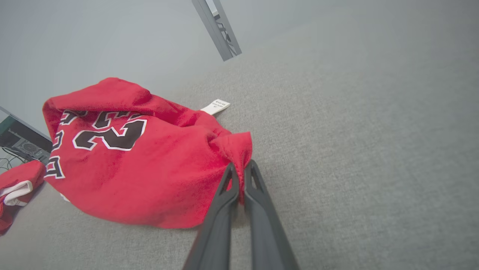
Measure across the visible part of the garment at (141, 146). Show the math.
True size ≈ 13.4 cm
Endpoints: (117, 221), (158, 96)
Apparent size = sqrt((158 - 117)^2 + (221 - 96)^2) = 132 px
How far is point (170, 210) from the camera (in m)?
0.140
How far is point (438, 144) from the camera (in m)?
0.107
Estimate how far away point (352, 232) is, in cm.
10.0
